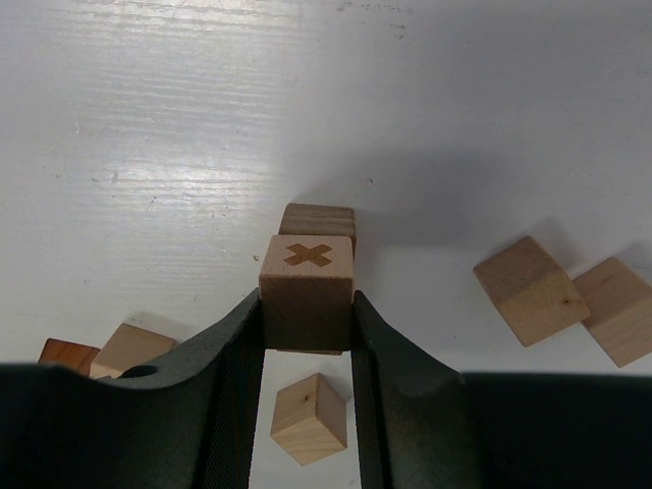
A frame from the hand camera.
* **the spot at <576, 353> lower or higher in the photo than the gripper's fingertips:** lower
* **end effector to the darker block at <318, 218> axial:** 3.3 cm
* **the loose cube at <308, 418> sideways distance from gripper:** left 0.2 cm
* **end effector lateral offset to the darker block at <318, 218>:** right 0.3 cm
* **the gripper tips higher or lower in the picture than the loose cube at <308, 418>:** higher
